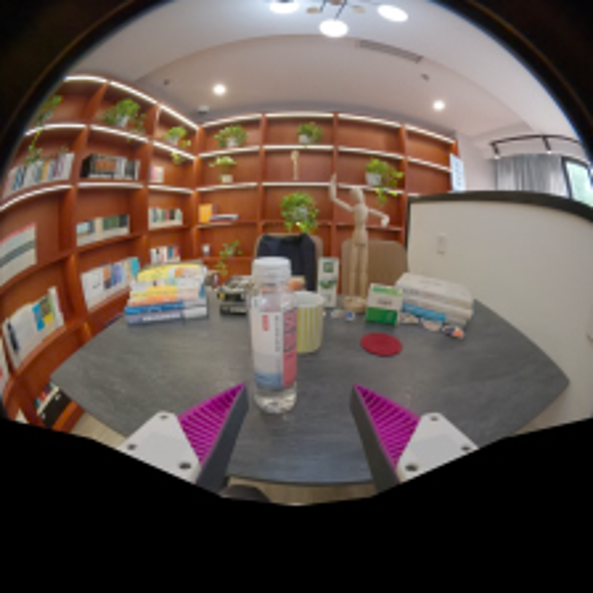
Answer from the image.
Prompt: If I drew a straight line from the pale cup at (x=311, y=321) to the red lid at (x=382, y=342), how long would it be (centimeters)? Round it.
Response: 18

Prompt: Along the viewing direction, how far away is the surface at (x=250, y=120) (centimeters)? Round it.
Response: 202

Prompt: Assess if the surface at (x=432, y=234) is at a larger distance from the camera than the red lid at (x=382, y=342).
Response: Yes.

